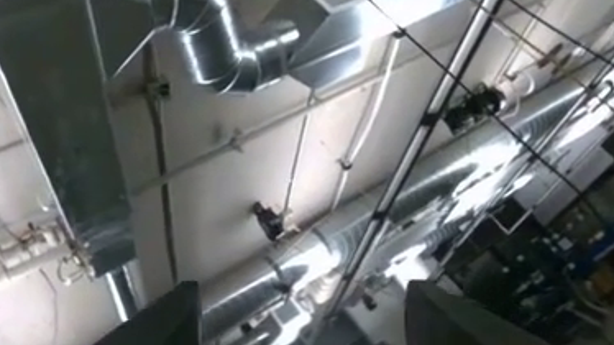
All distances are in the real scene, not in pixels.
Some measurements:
The distance of point (58, 143) from point (294, 335) is about 4.45 m.
From the lens, point (33, 188) is about 2.82 m away.
The depth of point (58, 143) is 2.11 m.
The camera depth at point (521, 247) is 6.48 m.
Of point (153, 81) and point (317, 216), the camera is closer to point (153, 81).
From point (91, 132) to point (317, 216) it is 3.52 m.
